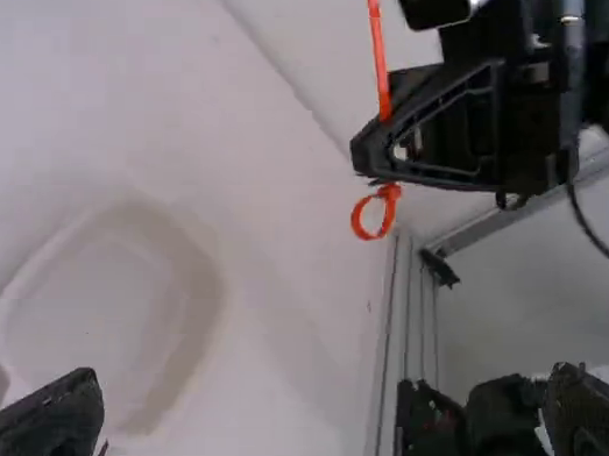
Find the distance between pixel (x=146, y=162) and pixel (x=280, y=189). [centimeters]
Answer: approx. 23.0 cm
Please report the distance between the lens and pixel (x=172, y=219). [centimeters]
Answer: approx. 41.8 cm
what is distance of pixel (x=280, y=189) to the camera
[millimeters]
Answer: approx. 671 mm
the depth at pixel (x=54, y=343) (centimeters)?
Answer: approx. 32.1 cm
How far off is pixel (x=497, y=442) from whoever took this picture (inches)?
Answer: approx. 16.5 in
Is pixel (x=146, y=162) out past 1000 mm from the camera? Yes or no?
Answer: no
